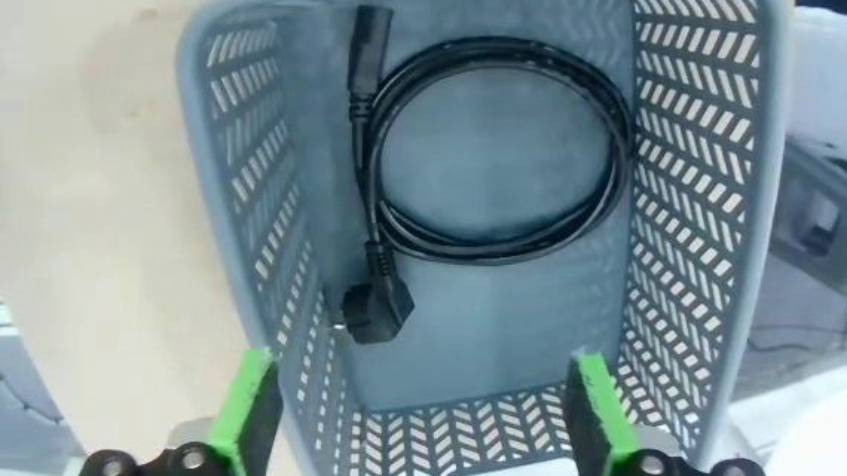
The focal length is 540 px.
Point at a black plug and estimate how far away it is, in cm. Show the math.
Pixel: (378, 307)
Opposite edges: (353, 286), (411, 310)
Apparent span = sqrt((411 - 353)^2 + (310 - 286)^2) = 63 px
Physical span ≈ 3.9 cm
Depth = focal length * physical span / apparent span = 540 * 3.9 / 63 = 33.4 cm
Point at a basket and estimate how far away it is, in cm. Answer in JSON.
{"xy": [394, 423], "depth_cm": 37.0}
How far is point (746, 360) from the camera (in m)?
1.66
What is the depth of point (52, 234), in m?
0.28
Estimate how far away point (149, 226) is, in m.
0.30
